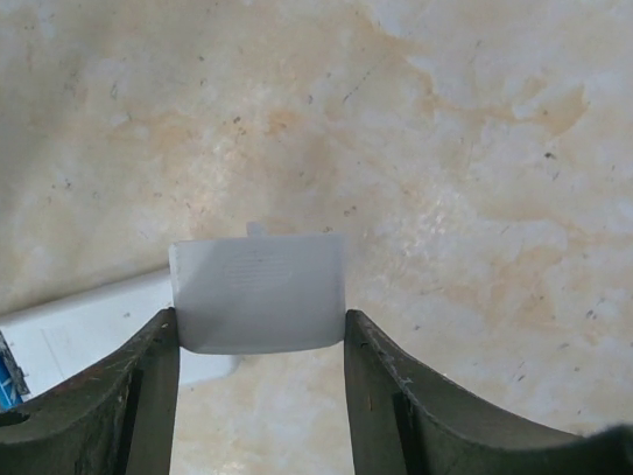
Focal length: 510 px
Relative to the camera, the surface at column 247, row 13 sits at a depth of 0.20 m.
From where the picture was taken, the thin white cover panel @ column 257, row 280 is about 0.14 m away.
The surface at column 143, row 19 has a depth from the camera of 0.20 m.
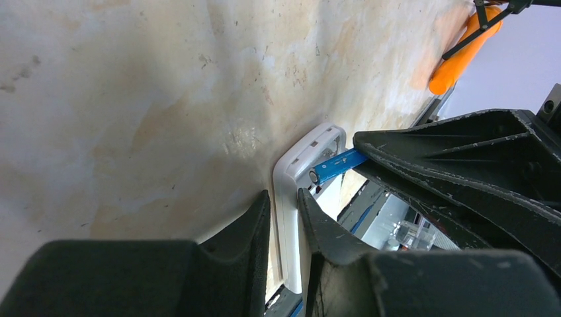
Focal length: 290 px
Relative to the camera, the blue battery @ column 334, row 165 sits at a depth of 0.15 m.
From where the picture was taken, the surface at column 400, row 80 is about 0.28 m away.
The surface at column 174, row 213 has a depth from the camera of 0.10 m.
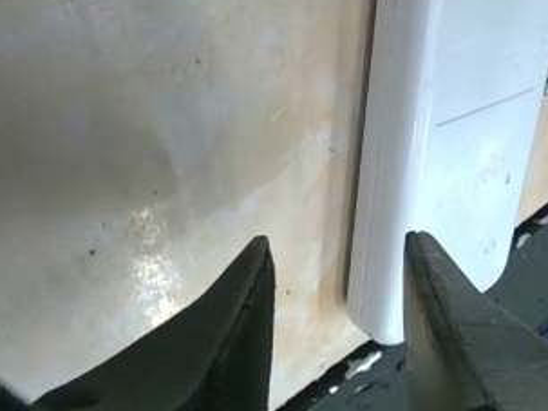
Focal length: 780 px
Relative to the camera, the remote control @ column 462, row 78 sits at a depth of 0.17 m.
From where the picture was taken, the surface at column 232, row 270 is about 0.13 m away.
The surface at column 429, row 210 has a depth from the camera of 0.18 m.
